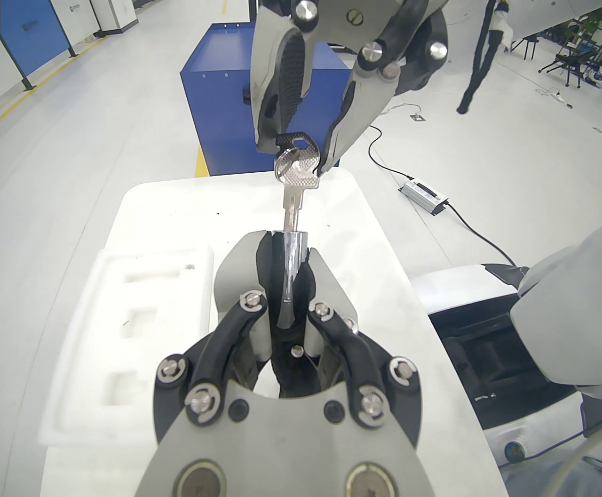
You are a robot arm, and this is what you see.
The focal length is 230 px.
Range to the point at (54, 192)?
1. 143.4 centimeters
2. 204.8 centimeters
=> 1
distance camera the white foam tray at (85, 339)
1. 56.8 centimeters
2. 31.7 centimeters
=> 2
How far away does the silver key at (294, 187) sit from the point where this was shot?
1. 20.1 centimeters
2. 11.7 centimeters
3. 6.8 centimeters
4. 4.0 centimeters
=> 2
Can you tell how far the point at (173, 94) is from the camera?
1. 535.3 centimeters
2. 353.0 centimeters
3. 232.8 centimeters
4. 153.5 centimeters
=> 3
